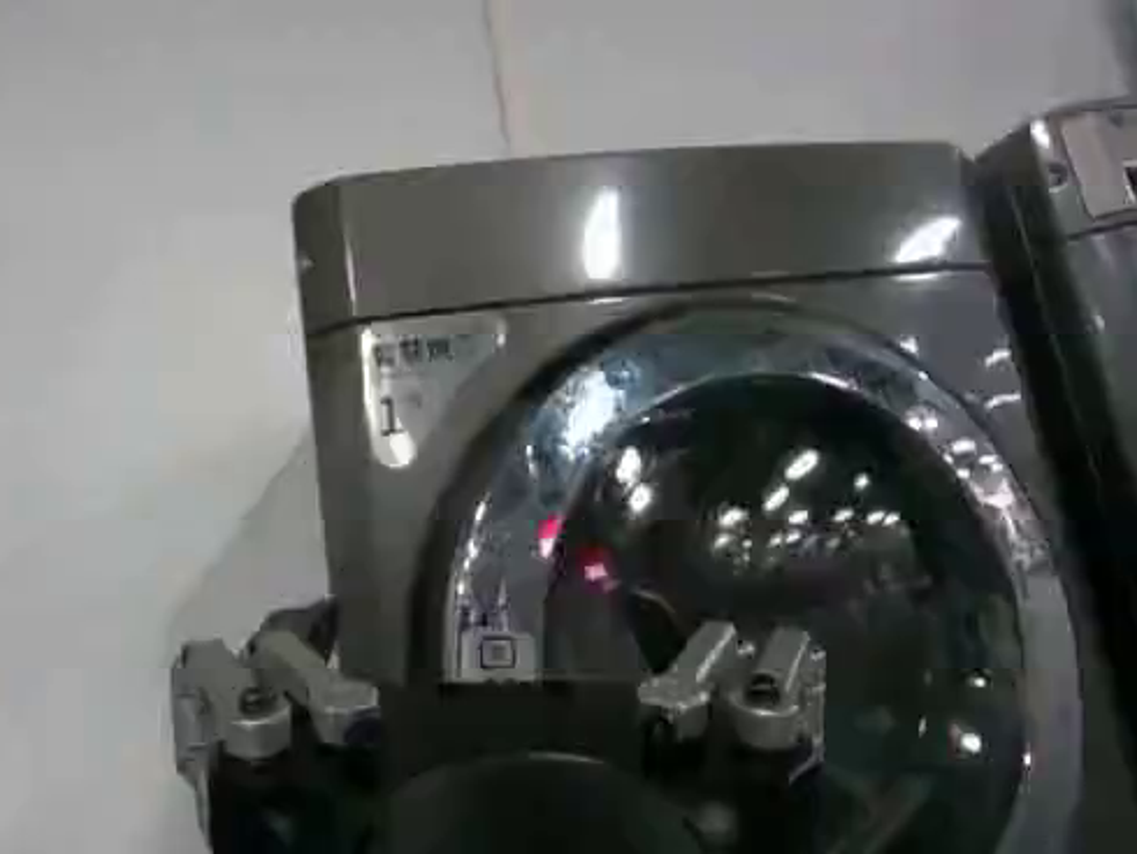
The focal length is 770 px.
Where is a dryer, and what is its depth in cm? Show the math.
Location: (669, 407)
Edges: (329, 547), (1045, 487)
Span in the image = sqrt((1045 - 329)^2 + (547 - 487)^2) = 719 px
Actual span: about 65.6 cm
Distance from the camera = focal length * actual span / span in the image = 770 * 65.6 / 719 = 70.3 cm
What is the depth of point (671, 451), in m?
0.692
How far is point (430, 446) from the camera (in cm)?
63.1
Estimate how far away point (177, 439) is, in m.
1.378
